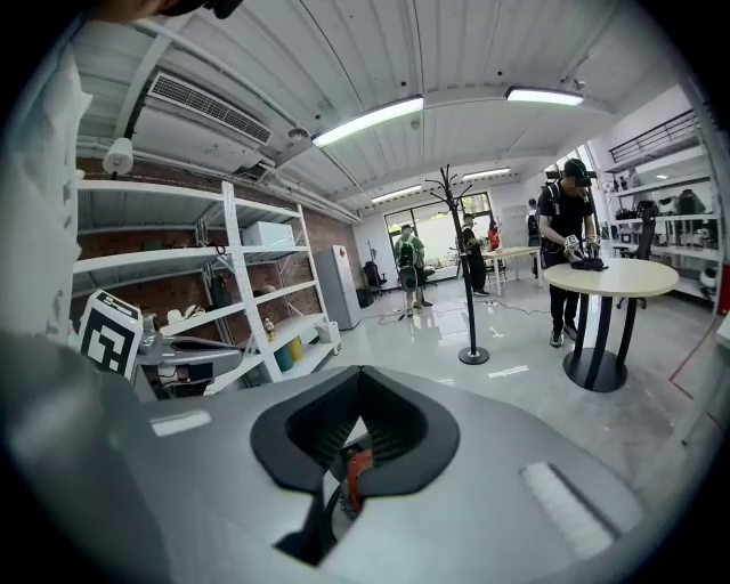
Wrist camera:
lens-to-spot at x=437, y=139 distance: 213 centimetres
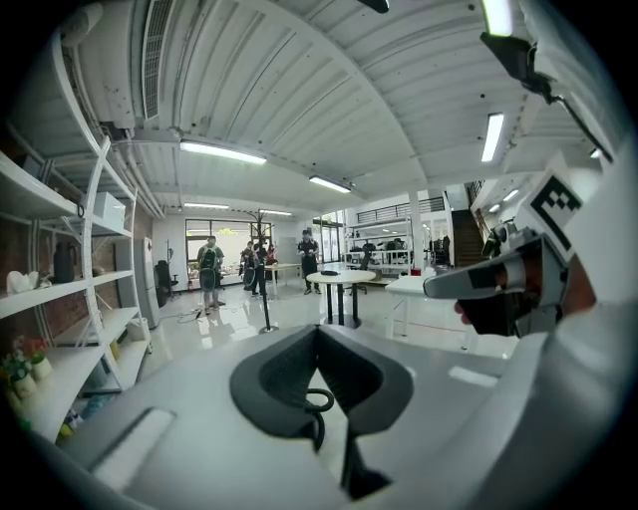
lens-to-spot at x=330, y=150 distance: 225 centimetres
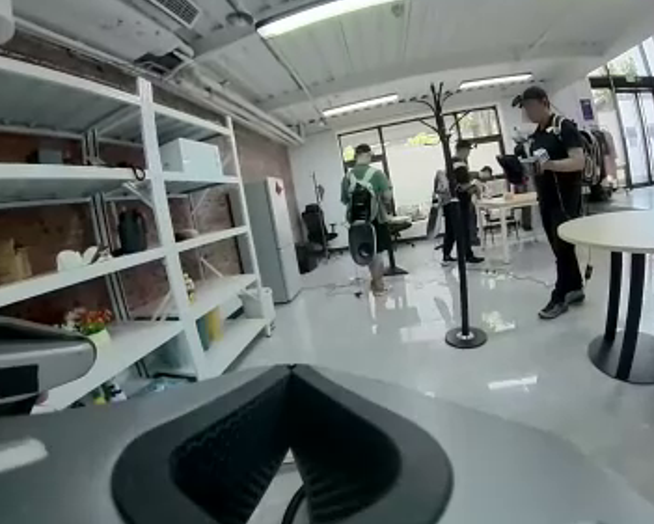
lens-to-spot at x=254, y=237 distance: 304 centimetres
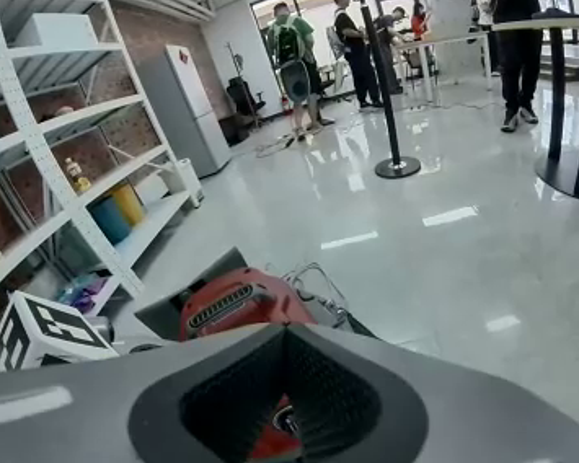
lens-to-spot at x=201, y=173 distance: 263 centimetres
